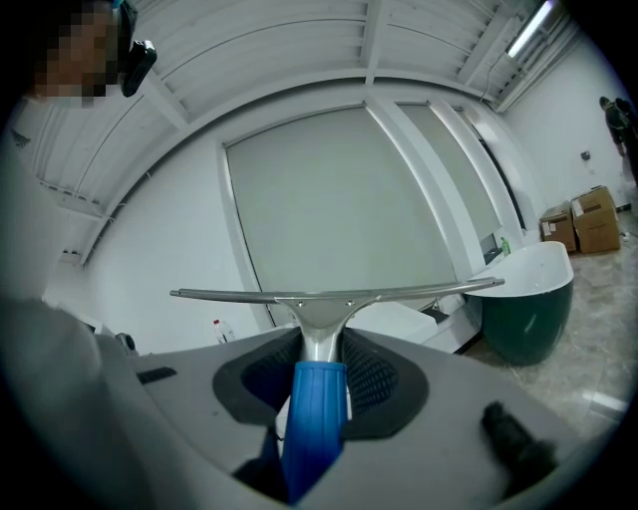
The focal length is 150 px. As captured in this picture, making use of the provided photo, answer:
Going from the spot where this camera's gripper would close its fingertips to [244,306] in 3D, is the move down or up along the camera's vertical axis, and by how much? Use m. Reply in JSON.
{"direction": "down", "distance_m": 0.288}

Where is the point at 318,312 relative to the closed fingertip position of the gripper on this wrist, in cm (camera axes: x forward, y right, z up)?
(0.1, 0.5, 1.0)

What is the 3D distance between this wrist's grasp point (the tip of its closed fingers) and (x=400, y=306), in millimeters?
669

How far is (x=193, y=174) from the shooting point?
1009mm

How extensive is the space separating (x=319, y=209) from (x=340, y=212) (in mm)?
165

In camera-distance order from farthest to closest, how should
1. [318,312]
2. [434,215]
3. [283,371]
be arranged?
[434,215]
[318,312]
[283,371]

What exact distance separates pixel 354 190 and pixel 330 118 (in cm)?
91.8

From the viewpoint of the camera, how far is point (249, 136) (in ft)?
4.026

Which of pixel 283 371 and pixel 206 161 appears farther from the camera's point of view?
pixel 206 161

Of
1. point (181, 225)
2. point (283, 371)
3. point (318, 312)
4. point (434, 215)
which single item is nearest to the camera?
point (283, 371)

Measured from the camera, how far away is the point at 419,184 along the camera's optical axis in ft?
3.789

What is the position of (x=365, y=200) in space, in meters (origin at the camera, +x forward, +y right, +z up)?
(1.147, 0.357, 0.432)

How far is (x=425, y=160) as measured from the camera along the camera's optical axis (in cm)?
100.2

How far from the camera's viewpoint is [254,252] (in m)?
1.119

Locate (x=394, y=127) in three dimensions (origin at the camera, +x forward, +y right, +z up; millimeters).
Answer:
(1106, 702, 1214)

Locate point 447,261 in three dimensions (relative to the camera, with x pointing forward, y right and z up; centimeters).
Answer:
(109.6, 110.9, -6.4)

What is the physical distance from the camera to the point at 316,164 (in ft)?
3.881

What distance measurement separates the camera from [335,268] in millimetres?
1100

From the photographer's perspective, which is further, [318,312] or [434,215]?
[434,215]

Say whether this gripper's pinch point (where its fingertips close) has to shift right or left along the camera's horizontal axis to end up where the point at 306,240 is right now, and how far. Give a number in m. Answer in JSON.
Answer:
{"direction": "left", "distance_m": 0.102}

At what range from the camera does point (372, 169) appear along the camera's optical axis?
1.174 m

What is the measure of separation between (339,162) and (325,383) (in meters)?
1.420

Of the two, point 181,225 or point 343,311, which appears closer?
point 343,311

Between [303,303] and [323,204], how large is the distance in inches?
44.02

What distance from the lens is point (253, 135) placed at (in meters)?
1.229

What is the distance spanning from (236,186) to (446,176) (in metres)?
1.834

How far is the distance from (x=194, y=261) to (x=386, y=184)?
1650mm
